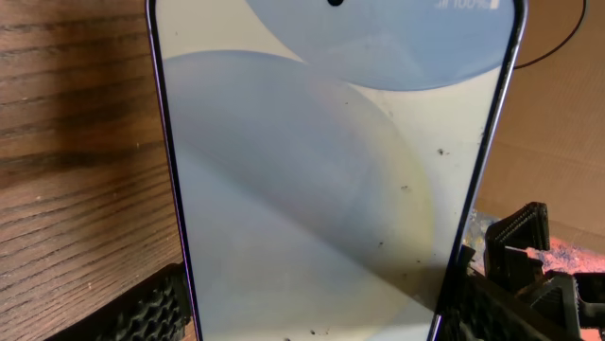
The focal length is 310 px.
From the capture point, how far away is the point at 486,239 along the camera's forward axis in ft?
1.296

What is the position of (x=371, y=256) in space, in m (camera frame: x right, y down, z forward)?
(0.018, 0.023, 0.082)

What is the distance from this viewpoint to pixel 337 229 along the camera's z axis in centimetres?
7.9

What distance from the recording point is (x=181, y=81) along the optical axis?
0.066 m

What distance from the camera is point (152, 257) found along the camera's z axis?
0.140 metres

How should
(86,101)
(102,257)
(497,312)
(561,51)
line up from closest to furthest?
(497,312), (86,101), (102,257), (561,51)

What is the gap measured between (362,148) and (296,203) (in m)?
0.021

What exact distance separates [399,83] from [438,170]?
0.023 m

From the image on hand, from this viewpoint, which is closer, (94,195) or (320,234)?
(320,234)

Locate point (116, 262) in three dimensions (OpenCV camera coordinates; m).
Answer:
(-0.077, 0.038, 0.126)

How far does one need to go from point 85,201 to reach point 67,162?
16 mm

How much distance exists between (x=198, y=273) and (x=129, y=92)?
0.070 metres

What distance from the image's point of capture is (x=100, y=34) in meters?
0.096

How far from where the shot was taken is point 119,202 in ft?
0.391

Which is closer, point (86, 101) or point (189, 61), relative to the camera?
point (189, 61)

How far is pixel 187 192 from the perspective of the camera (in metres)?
0.076

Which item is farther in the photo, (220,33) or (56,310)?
(56,310)

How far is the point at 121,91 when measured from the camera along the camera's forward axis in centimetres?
10.7

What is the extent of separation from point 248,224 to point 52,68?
0.244 feet

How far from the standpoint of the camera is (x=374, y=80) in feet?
0.215

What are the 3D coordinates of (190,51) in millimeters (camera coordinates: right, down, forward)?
(-23, -25, 63)

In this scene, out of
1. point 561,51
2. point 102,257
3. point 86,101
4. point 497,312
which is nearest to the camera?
point 497,312

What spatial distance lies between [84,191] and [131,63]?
0.048m
